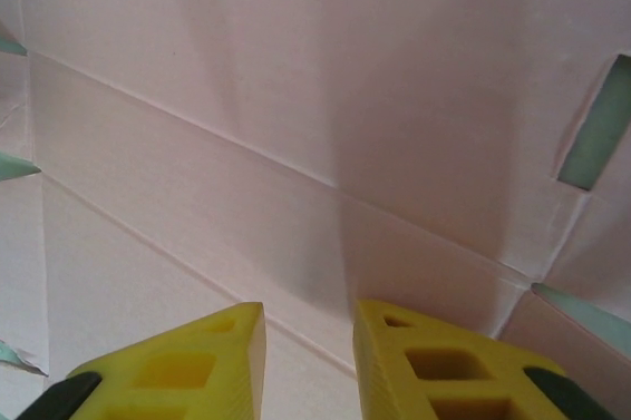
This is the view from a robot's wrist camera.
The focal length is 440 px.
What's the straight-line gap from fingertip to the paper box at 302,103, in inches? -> 1.9 inches.
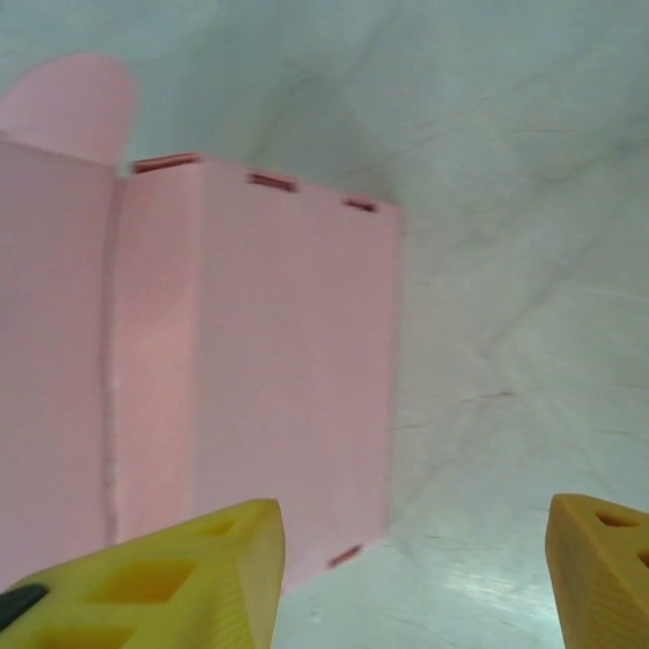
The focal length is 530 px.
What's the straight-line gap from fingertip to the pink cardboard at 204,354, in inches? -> 3.7 inches.
